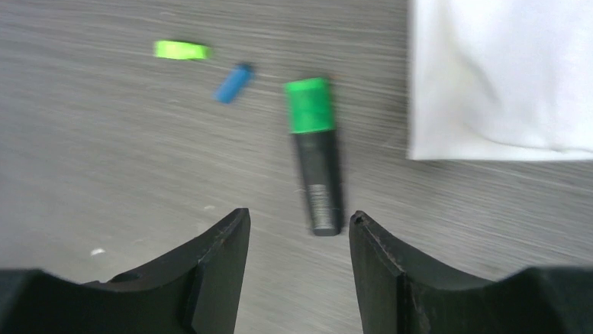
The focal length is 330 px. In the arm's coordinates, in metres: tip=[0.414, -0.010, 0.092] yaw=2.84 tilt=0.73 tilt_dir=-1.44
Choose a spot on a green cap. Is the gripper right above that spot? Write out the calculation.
Green cap: pixel (308, 92)
Spot straight below the gripper: (338, 179)
Error right in the picture ≈ -0.018 m
Error up in the picture ≈ 0.055 m
Picture right, in the arm's axes = (cos(yaw), sin(yaw)) = (cos(2.84), sin(2.84)) = (-0.955, 0.297)
Picture up, in the arm's axes = (-sin(yaw), cos(yaw)) = (-0.297, -0.955)
Move = error right × picture right + error up × picture up = -0.018 × (-0.955, 0.297) + 0.055 × (-0.297, -0.955) = (0.001, -0.058) m
Goal = tip + move = (0.414, -0.010) + (0.001, -0.058) = (0.415, -0.068) m
Length of the move = √(0.001² + (-0.058)²) = 0.058 m
Lined up (within 0.02 m)? 0.058 ≥ 0.02, so no
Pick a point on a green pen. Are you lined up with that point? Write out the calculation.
Green pen: pixel (313, 126)
Spot straight below the gripper: (338, 179)
Error right in the picture ≈ -0.015 m
Error up in the picture ≈ 0.034 m
Picture right, in the arm's axes = (cos(yaw), sin(yaw)) = (cos(2.84), sin(2.84)) = (-0.955, 0.297)
Picture up, in the arm's axes = (-sin(yaw), cos(yaw)) = (-0.297, -0.955)
Move = error right × picture right + error up × picture up = -0.015 × (-0.955, 0.297) + 0.034 × (-0.297, -0.955) = (0.004, -0.037) m
Goal = tip + move = (0.414, -0.010) + (0.004, -0.037) = (0.418, -0.047) m
Length of the move = √(0.004² + (-0.037)²) = 0.037 m
Lined up (within 0.02 m)? 0.037 ≥ 0.02, so no
